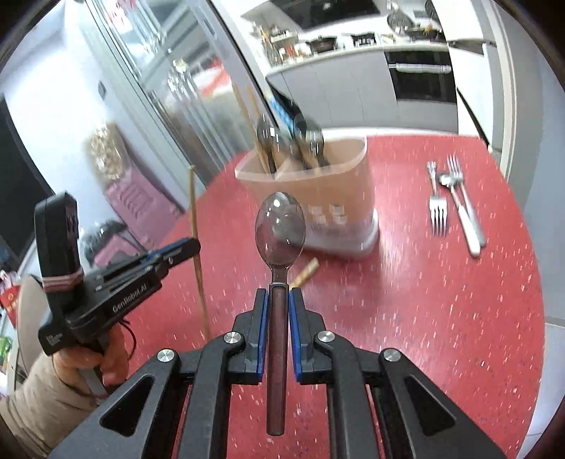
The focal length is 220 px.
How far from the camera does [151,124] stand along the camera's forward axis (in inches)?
35.46

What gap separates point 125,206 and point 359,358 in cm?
156.3

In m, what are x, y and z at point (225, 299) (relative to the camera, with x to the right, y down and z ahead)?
(-0.077, 0.088, 0.310)

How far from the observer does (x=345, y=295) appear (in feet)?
0.79

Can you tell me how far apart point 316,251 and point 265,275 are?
0.08 metres

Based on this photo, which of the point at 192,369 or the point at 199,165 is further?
the point at 199,165

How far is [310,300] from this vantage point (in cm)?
25.5

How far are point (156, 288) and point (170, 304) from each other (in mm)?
244

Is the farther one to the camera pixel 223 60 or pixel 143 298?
pixel 223 60

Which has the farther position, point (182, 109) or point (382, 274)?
point (182, 109)

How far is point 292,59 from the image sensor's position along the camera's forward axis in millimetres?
1697

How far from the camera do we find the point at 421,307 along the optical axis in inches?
7.40

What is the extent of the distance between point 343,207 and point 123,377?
299mm

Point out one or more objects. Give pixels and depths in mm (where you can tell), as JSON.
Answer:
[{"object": "dark spoon", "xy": [280, 227], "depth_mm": 130}, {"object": "white-handled utensil", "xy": [467, 227]}, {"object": "utensil holder", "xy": [317, 204], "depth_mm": 233}]

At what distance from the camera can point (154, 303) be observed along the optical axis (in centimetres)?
37.1

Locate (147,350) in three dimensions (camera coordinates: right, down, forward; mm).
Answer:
(-226, 192, 296)

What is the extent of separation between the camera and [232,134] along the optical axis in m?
0.82

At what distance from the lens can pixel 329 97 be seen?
5.486 ft
